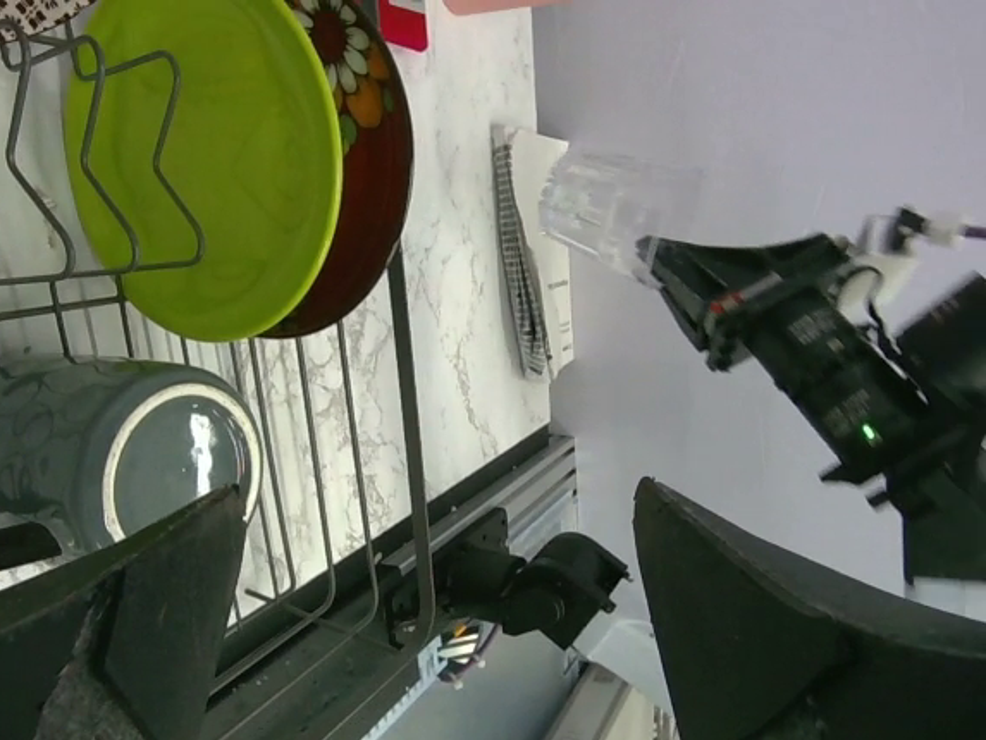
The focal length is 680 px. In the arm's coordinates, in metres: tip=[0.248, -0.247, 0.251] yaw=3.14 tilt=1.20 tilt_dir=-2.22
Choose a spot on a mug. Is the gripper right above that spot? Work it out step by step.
Mug: pixel (85, 448)
Spot straight below the gripper: (105, 464)
Error right in the image: about -0.004 m
Error up in the image: about 0.005 m
Image right, in the arm's axes = (cos(yaw), sin(yaw)) = (cos(3.14), sin(3.14)) = (-1.000, 0.002)
Image up, in the arm's axes = (-sin(yaw), cos(yaw)) = (-0.002, -1.000)
Move = error right * image right + error up * image up = -0.004 * (-1.000, 0.002) + 0.005 * (-0.002, -1.000) = (0.004, -0.005) m
Goal = tip + move = (0.248, -0.247) + (0.004, -0.005) = (0.252, -0.252) m
Distance to move = sqrt(0.004^2 + (-0.005)^2) = 0.006 m
Lined up (within 0.02 m)? 0.006 < 0.02, so yes
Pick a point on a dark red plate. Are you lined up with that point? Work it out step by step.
Dark red plate: pixel (363, 78)
Spot straight below the gripper: (105, 464)
Error right in the image: about 0.096 m
Error up in the image: about 0.152 m
Image right, in the arm's axes = (cos(yaw), sin(yaw)) = (cos(3.14), sin(3.14)) = (-1.000, 0.002)
Image up, in the arm's axes = (-sin(yaw), cos(yaw)) = (-0.002, -1.000)
Move = error right * image right + error up * image up = 0.096 * (-1.000, 0.002) + 0.152 * (-0.002, -1.000) = (-0.096, -0.152) m
Goal = tip + move = (0.248, -0.247) + (-0.096, -0.152) = (0.152, -0.399) m
Distance to move = sqrt((-0.096)^2 + (-0.152)^2) = 0.180 m
Lined up (within 0.02 m)? 0.180 >= 0.02, so no
